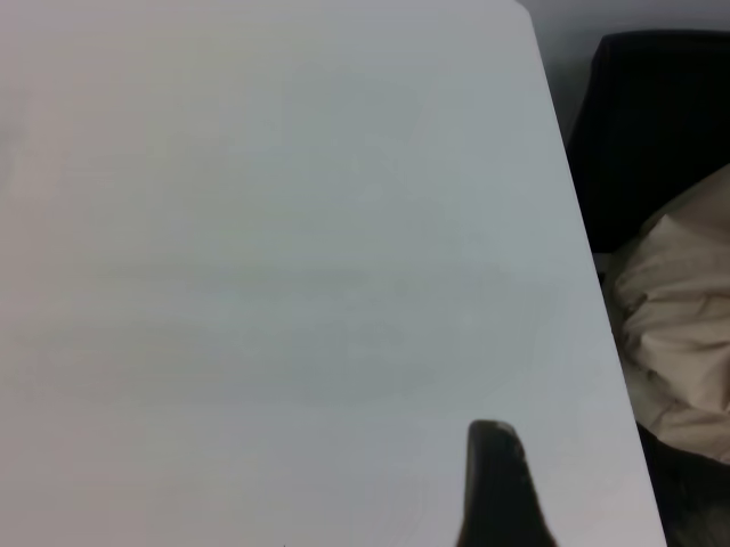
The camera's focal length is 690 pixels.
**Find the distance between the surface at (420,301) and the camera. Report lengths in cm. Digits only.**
53.6

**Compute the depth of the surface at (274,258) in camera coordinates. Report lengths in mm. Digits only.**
543

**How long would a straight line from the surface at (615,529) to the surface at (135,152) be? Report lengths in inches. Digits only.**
18.2

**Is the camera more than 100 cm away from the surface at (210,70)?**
no

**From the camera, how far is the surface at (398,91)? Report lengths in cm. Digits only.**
65.1

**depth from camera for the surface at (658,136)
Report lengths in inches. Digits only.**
35.7

